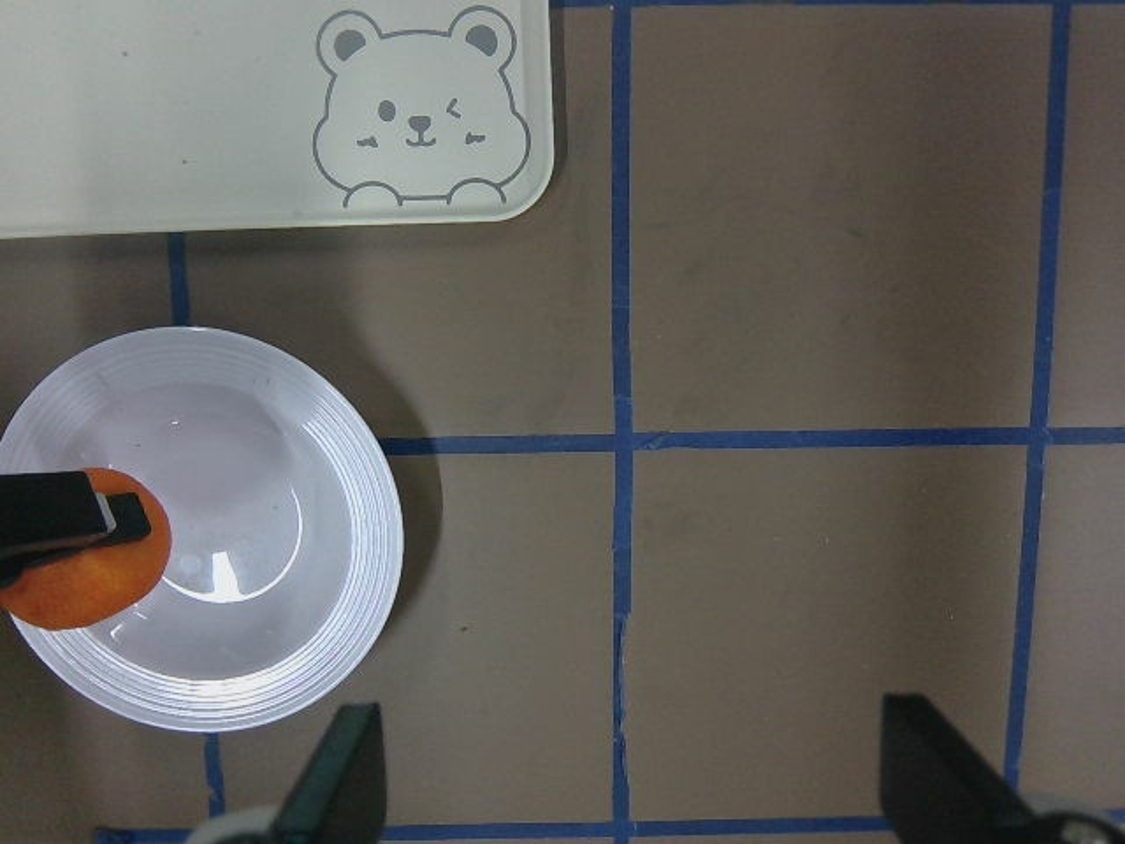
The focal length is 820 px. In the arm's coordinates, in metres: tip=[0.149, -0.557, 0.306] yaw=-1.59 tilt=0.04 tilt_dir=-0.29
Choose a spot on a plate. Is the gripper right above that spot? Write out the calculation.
Plate: pixel (268, 473)
Where the gripper would land: (583, 484)
Gap right in the image ≈ -0.177 m
Gap up in the image ≈ 0.012 m
Image right, in the arm's axes = (cos(yaw), sin(yaw)) = (cos(-1.59), sin(-1.59)) = (-0.019, -1.000)
Image up, in the arm's axes = (-sin(yaw), cos(yaw)) = (1.000, -0.019)
Move = gap right * image right + gap up * image up = -0.177 * (-0.019, -1.000) + 0.012 * (1.000, -0.019) = (0.015, 0.177) m
New position = tip + move = (0.149, -0.557) + (0.015, 0.177) = (0.164, -0.380) m
Distance to move = sqrt(0.015^2 + 0.177^2) = 0.178 m
Lined up (within 0.02 m)? 0.178 >= 0.02, so no
